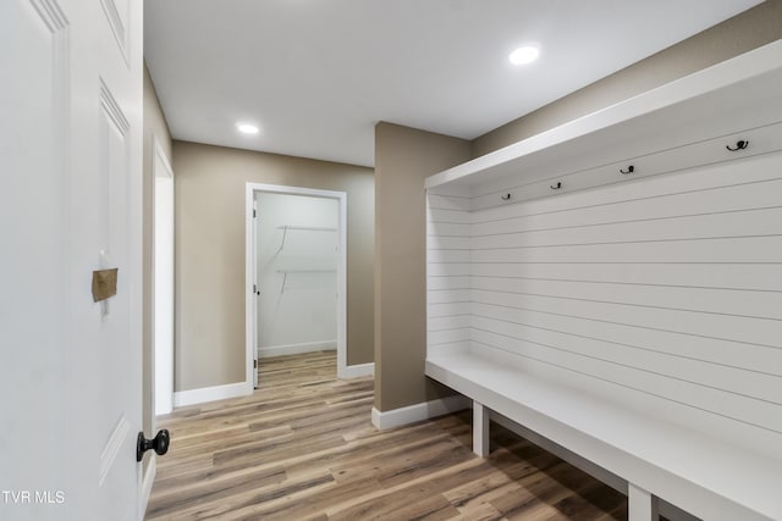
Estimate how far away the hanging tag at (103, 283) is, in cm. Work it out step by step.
Edge pixels: (104, 268), (104, 301)
Actual span ≈ 5.3 cm
Apparent span = 301 - 268 = 33 px
Focal length ≈ 330 px
Distance from the camera = focal length · actual span / apparent span = 330 · 5.3 / 33 = 53.0 cm
